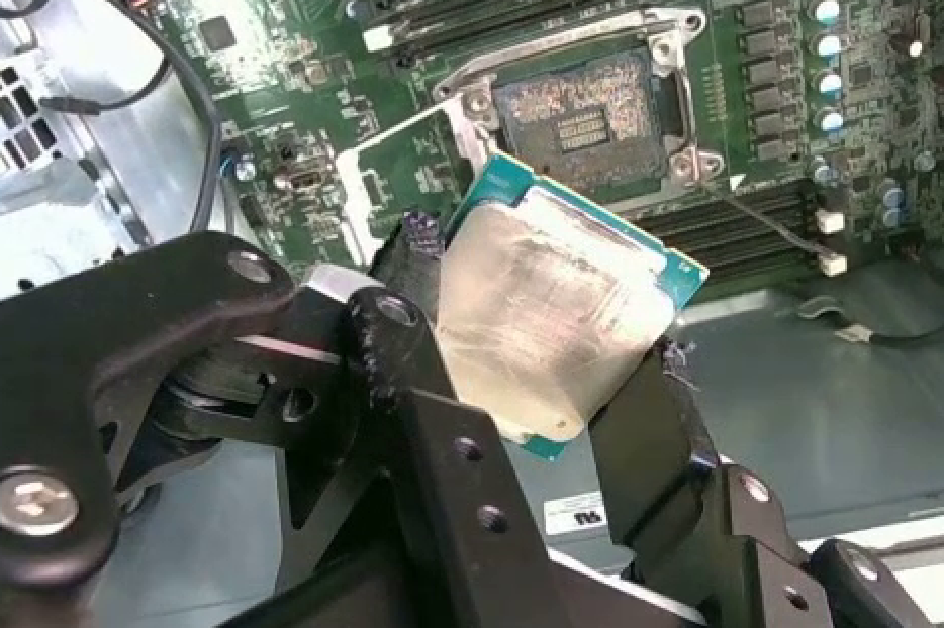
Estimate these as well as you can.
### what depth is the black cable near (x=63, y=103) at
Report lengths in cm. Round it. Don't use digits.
Thirty-one centimetres.

